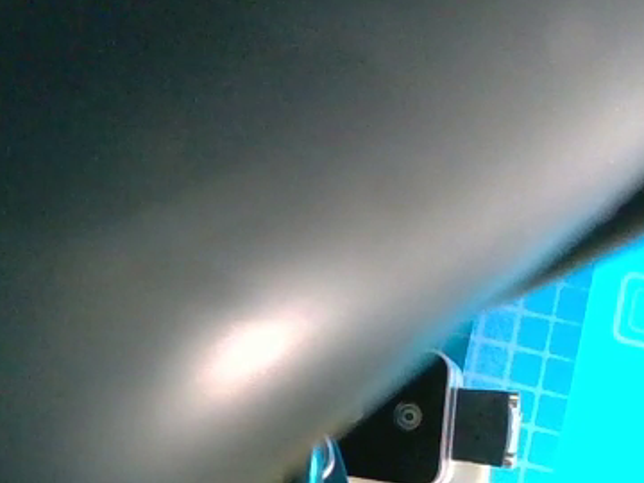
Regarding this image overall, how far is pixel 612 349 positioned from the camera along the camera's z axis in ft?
2.334

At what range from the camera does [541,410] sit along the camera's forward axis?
698 millimetres

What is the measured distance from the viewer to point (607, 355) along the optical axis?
0.710 metres

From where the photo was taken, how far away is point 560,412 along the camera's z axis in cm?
69.8

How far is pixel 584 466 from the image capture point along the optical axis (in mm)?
687

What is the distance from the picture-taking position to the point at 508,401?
0.694 feet

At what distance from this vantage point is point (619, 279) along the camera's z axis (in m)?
0.726

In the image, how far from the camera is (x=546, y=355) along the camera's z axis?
0.709 meters

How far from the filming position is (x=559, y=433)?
69.4 cm
